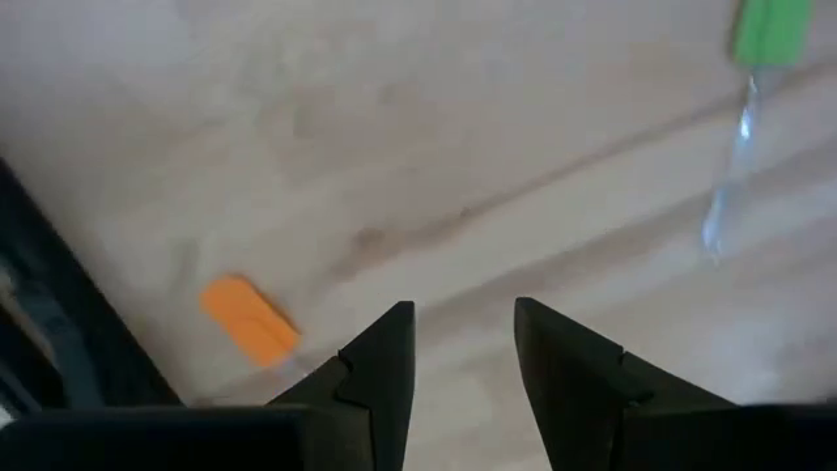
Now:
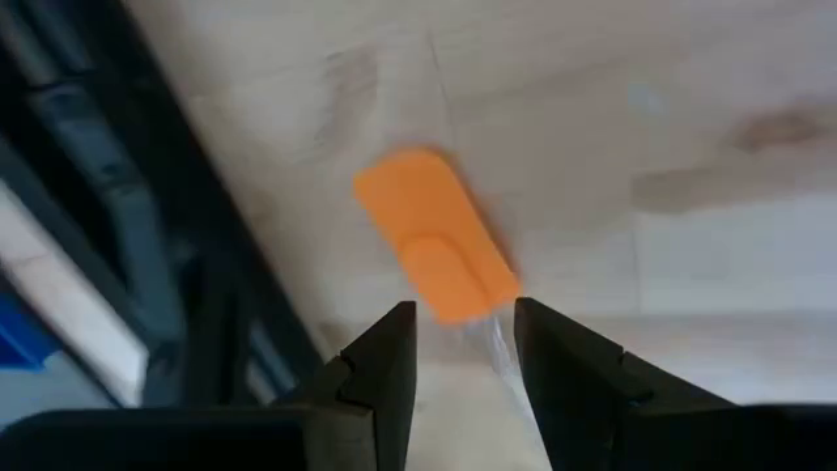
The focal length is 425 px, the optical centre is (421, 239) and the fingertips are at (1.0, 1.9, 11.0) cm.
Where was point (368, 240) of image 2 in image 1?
[212, 331]
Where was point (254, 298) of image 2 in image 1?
[148, 389]
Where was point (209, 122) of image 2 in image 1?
[112, 287]
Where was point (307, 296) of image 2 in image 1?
[182, 382]
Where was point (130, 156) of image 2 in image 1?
[65, 314]
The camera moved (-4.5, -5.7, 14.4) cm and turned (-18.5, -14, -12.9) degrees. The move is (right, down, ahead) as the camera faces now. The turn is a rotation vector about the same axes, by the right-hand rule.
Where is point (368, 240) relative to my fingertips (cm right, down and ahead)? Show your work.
In image 1: (212, 331)
Lens distortion: small
With the camera's turn undone = (212, 331) rotated by (18.5, 14, 12.9) degrees = (331, 157)
Parallax in y = 157 - 240 = -83 px
Pixels from centre = 157 - 239 = -82 px
Depth = (focal length * move down - pixels from centre * move ahead) / parallax = (425 * (-5.7) - (-82) * 14.4) / (-83) = (-2422.5 - (-1180.8)) / (-83) = -1241.7 / (-83) = 15.0 cm
Right of the camera = (x - centre x) * depth / focal length = (368 - 421) * 15.0 / 425 = -1.9 cm
Down from the camera = (y - centre y) * depth / focal length = (240 - 239) * 15.0 / 425 = 0.0 cm
Offset = (right, down, depth) - fingertips = (-1.9, 0.0, 15.0) - (1.0, 1.9, 11.0) = (-2.9, -1.9, 4.0) cm
Between the fingers? no
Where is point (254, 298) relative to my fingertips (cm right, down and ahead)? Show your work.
In image 1: (148, 389)
Lens distortion: small
With the camera's turn undone = (148, 389) rotated by (18.5, 14, 12.9) degrees = (276, 194)
Parallax in y = 194 - 298 = -104 px
Pixels from centre = 194 - 239 = -45 px
Depth = (focal length * move down - pixels from centre * move ahead) / parallax = (425 * (-5.7) - (-45) * 14.4) / (-104) = (-2422.5 - (-648)) / (-104) = -1774.5 / (-104) = 17.1 cm
Right of the camera = (x - centre x) * depth / focal length = (254 - 421) * 17.1 / 425 = -6.7 cm
Down from the camera = (y - centre y) * depth / focal length = (298 - 239) * 17.1 / 425 = 2.4 cm
Offset = (right, down, depth) - fingertips = (-6.7, 2.4, 17.1) - (1.0, 1.9, 11.0) = (-7.7, 0.5, 6.1) cm
Between the fingers? no
